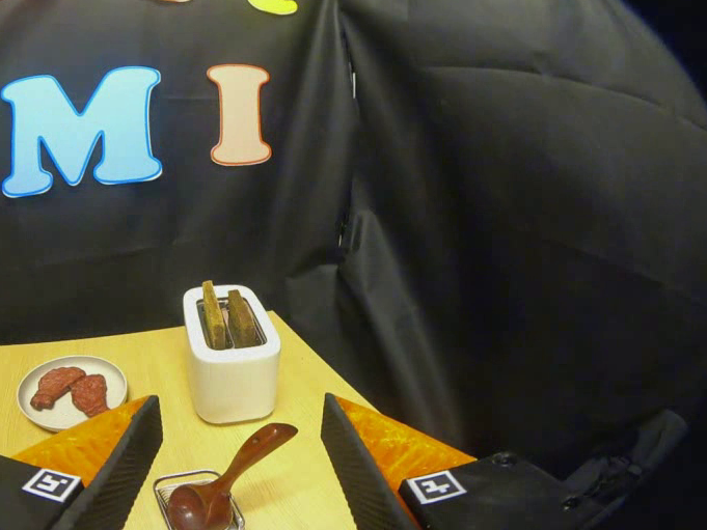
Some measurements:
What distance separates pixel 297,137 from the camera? roughly 33.3 inches
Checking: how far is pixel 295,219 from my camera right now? roughly 35.7 inches
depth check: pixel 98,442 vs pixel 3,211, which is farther pixel 3,211
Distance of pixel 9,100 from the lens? roughly 11.2 inches
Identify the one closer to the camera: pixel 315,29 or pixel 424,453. pixel 424,453
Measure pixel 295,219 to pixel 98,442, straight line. roughly 34.1 inches
